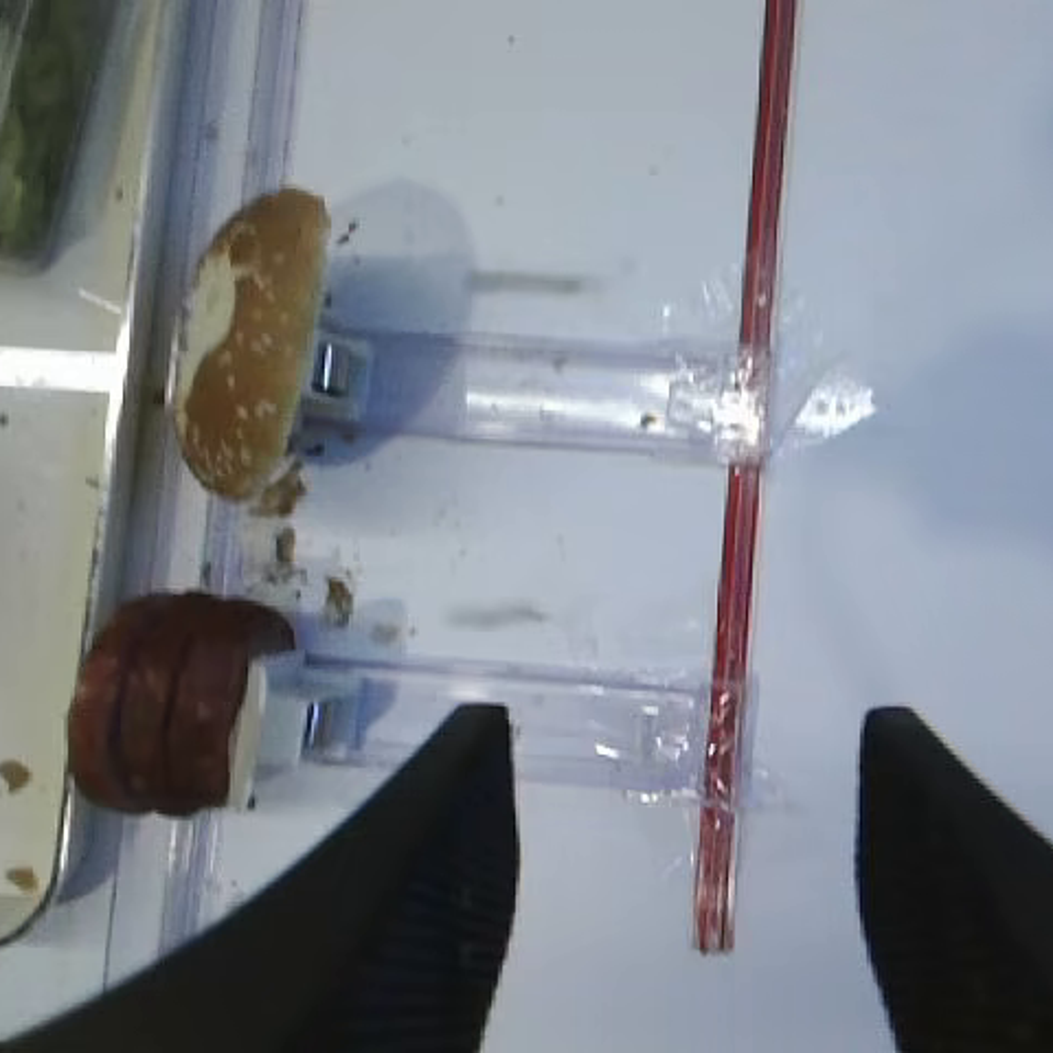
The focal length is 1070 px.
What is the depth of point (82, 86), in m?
0.354
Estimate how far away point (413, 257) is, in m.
0.351
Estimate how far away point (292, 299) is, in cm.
27.1
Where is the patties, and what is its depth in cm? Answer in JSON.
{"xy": [167, 700], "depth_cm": 28.6}
